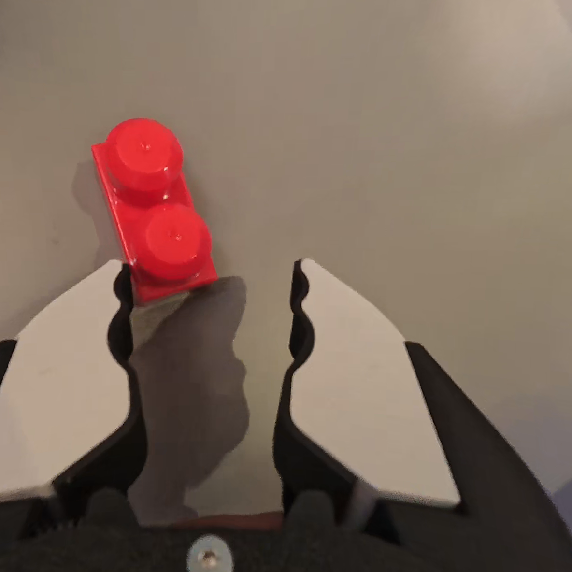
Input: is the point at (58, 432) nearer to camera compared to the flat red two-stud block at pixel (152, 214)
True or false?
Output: True.
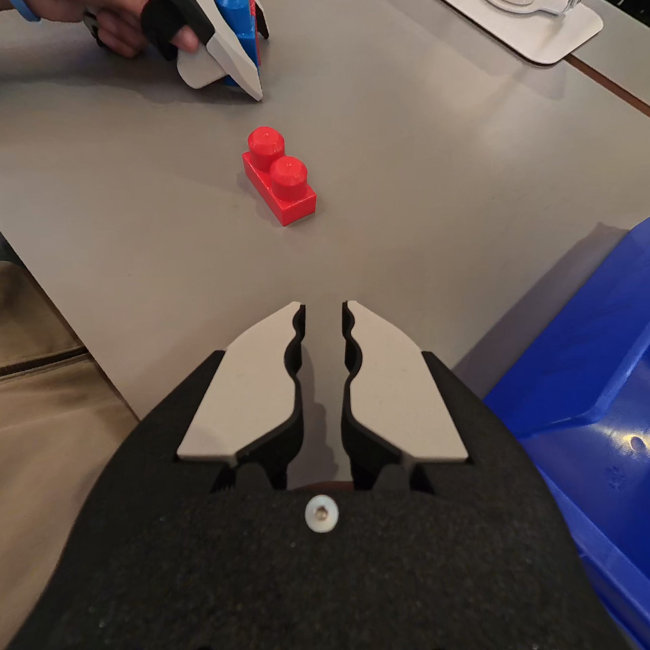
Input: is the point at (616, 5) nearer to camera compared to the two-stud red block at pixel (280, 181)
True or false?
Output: False.
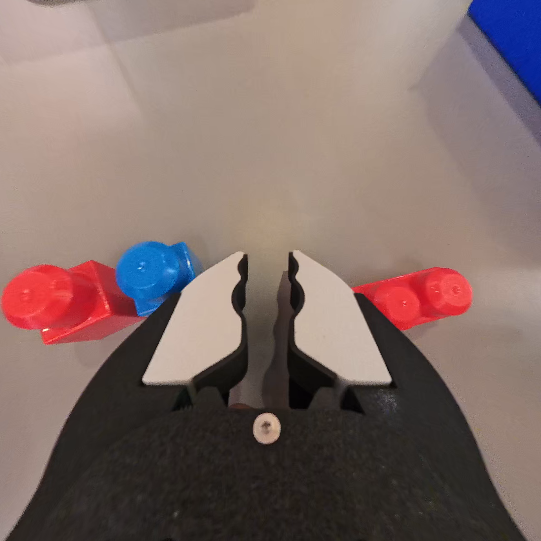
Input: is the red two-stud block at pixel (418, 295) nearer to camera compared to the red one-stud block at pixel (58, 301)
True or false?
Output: False.
